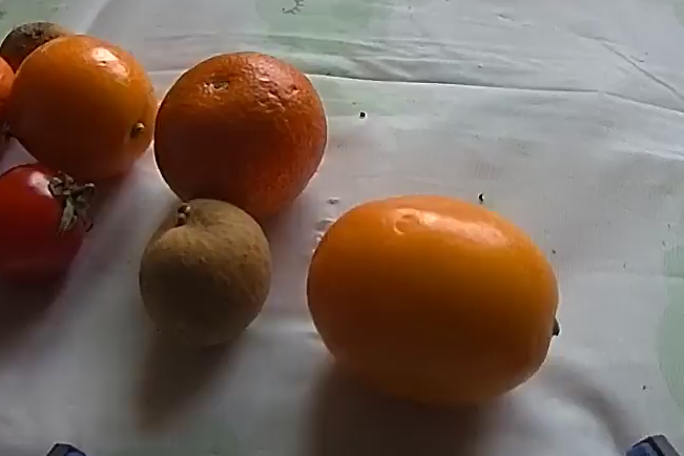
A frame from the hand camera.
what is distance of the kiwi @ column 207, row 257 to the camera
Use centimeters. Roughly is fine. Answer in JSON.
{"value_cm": 12}
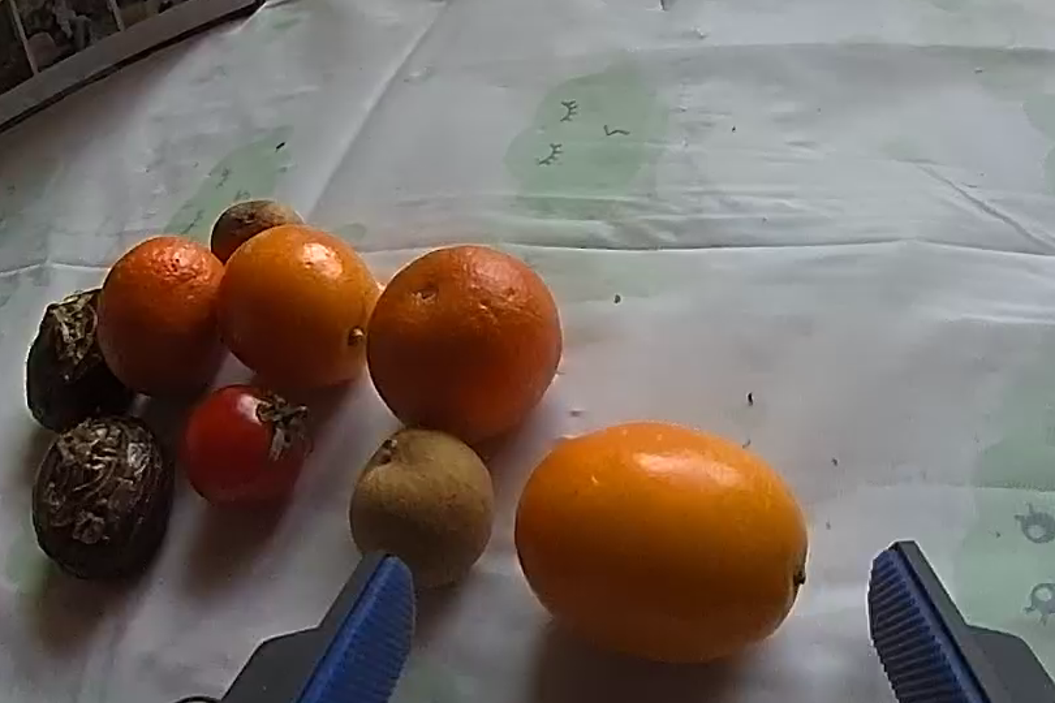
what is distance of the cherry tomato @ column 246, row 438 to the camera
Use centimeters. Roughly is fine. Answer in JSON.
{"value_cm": 15}
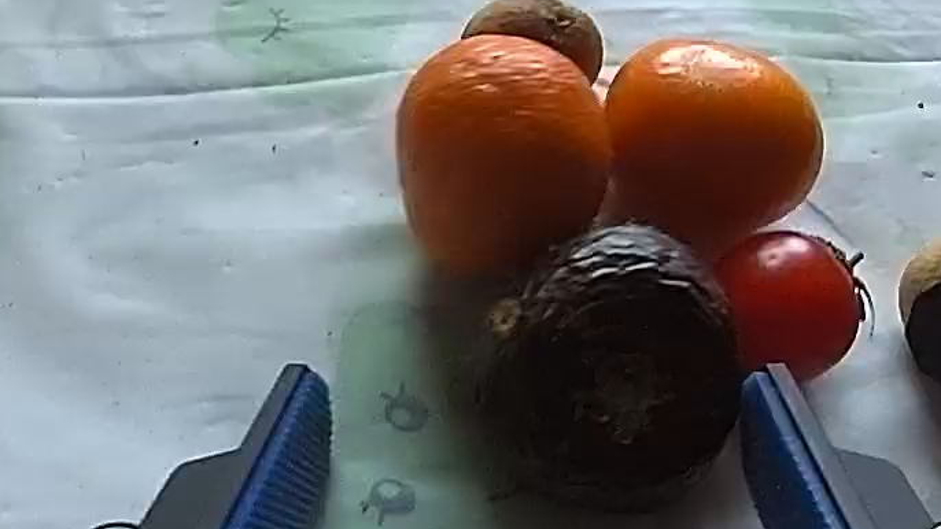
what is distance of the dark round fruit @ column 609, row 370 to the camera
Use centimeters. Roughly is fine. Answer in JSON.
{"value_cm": 11}
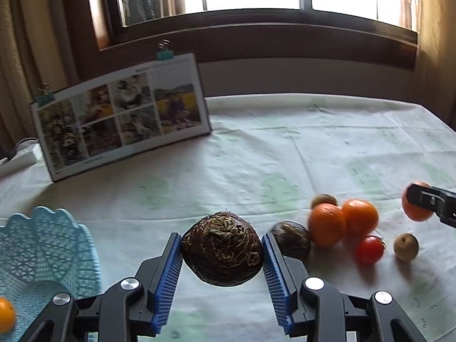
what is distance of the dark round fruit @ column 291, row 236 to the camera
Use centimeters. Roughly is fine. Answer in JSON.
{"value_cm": 19}
